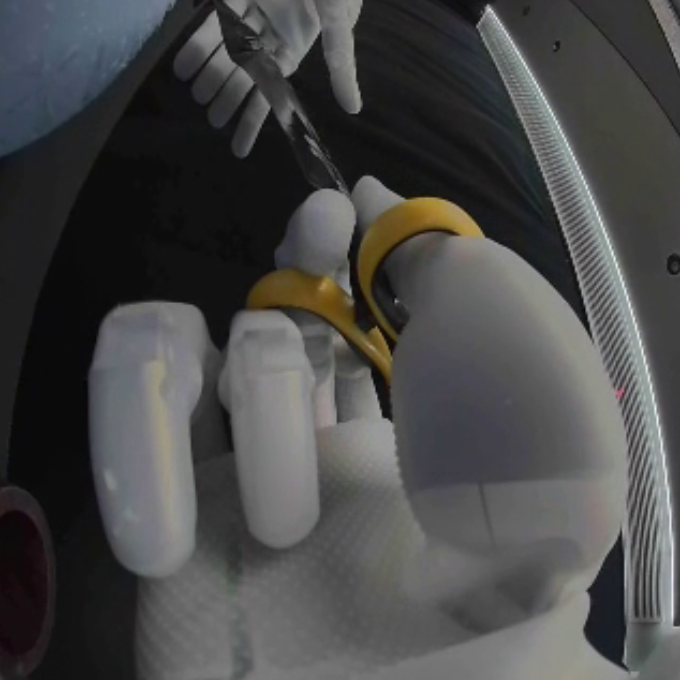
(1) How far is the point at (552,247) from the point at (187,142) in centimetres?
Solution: Roughly 140.5 centimeters.
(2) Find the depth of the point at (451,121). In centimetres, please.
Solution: Roughly 101.4 centimeters.
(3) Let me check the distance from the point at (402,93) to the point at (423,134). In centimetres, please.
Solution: Roughly 18.6 centimeters.
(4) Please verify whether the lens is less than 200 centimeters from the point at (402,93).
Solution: Yes.
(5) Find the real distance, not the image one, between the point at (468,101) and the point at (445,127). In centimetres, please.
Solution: Roughly 35.7 centimeters.
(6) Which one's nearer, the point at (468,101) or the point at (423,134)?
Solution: The point at (423,134).
